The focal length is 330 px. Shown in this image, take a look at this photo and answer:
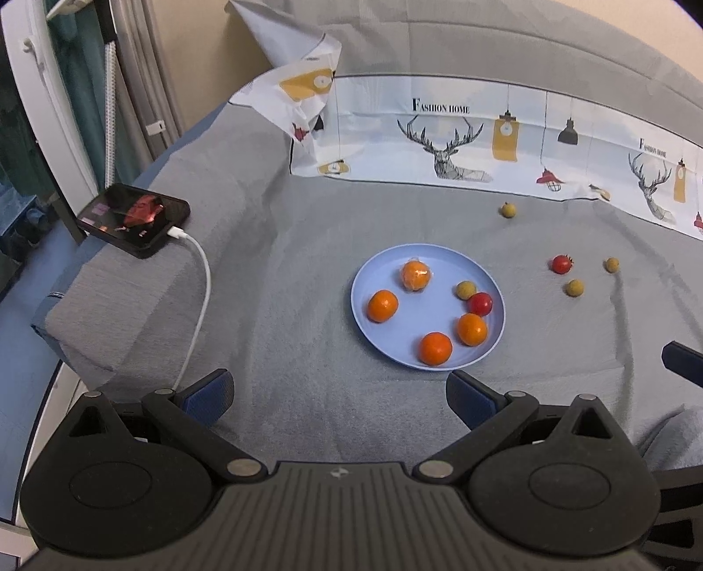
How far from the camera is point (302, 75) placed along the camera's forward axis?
53.3 cm

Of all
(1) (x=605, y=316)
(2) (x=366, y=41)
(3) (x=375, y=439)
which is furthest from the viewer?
(2) (x=366, y=41)

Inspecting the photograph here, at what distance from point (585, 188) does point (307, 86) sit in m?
0.639

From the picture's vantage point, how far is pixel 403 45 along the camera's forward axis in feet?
1.695

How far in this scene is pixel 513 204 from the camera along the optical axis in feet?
1.782

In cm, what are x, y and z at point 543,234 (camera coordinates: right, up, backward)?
(35.1, 10.4, -49.0)

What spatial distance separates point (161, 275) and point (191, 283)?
0.102 ft

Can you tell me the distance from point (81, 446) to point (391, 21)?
0.750 m

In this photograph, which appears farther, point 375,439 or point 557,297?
point 557,297

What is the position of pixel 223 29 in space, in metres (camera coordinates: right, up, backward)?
(-0.331, 0.734, -0.637)

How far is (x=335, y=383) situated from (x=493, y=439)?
293 millimetres

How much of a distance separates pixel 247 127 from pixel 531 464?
0.527 metres

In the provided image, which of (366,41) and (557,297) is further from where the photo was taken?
(366,41)

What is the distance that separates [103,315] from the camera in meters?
0.225

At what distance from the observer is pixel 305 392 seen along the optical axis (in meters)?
0.343

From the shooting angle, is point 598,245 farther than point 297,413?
Yes

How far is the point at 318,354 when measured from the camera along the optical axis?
0.373 meters

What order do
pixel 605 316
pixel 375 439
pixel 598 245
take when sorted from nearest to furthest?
pixel 375 439 → pixel 605 316 → pixel 598 245

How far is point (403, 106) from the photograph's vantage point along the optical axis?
60.7 cm

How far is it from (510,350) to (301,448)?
270mm

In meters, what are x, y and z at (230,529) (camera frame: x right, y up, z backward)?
(-0.018, -0.038, -0.040)

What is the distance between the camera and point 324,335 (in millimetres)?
389

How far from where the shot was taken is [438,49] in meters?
0.511
